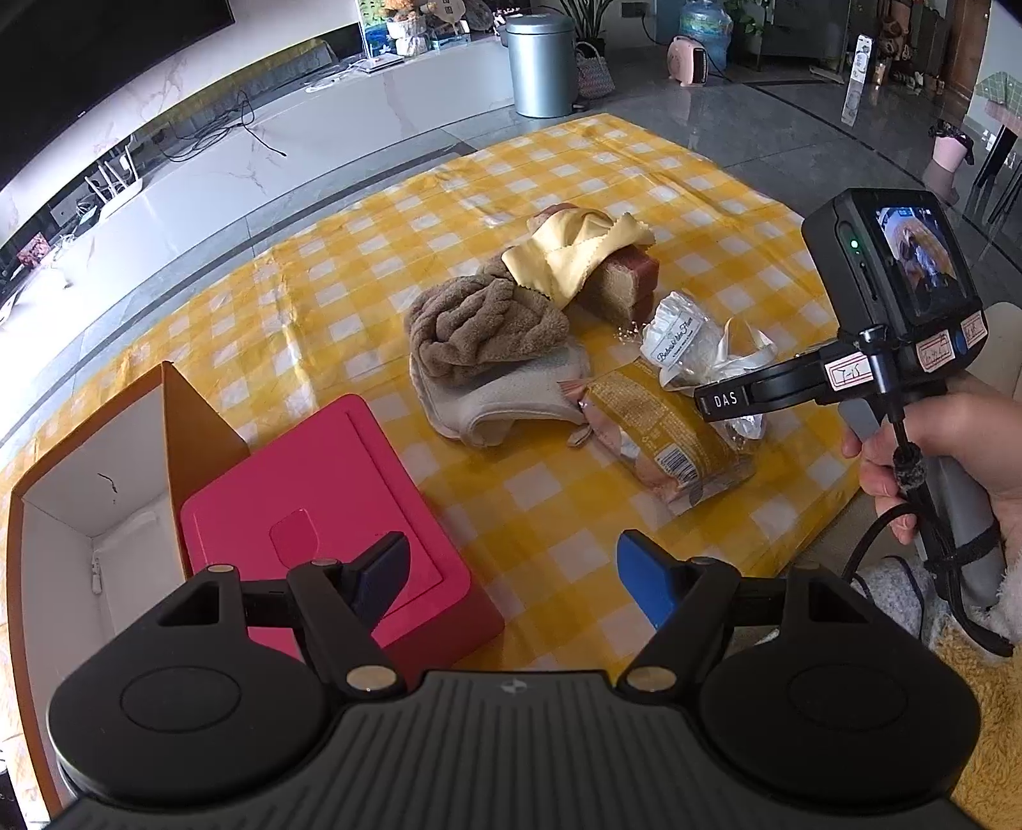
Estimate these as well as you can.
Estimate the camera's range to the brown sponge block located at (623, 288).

About 331 mm

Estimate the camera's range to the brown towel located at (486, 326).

About 312 mm

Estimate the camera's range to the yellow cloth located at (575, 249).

About 329 mm

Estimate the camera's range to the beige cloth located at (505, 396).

About 307 mm

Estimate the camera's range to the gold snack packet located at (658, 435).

About 280 mm

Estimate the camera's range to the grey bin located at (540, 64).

About 1306 mm

